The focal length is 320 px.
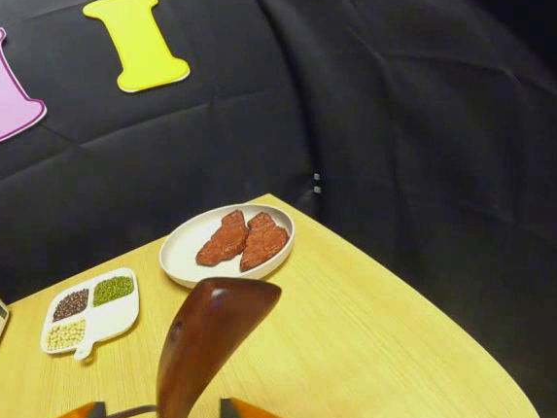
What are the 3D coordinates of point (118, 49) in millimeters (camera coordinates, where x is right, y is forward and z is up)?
(-267, 493, 382)

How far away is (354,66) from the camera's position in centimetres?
63.4

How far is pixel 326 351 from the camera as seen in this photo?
0.253 m

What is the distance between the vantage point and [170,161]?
0.617 meters

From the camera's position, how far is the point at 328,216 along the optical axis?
88.7cm

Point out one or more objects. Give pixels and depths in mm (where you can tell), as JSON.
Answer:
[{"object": "brown wooden spoon", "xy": [194, 368]}, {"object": "wooden table", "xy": [388, 368], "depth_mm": 225}]

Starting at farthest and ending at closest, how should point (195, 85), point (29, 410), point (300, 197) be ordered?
point (300, 197)
point (195, 85)
point (29, 410)

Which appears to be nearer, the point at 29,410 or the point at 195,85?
the point at 29,410

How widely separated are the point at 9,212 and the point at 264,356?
56.5 cm

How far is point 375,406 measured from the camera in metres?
0.192

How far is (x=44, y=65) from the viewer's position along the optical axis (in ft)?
1.368

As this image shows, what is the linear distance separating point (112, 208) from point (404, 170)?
65.2cm

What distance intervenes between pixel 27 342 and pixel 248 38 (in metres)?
0.825

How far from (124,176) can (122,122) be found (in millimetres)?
126

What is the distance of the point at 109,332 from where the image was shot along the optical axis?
297 millimetres

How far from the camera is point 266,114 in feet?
2.365

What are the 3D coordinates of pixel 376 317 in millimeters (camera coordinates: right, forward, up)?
(104, 281, -109)

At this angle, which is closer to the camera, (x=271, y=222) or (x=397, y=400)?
(x=397, y=400)
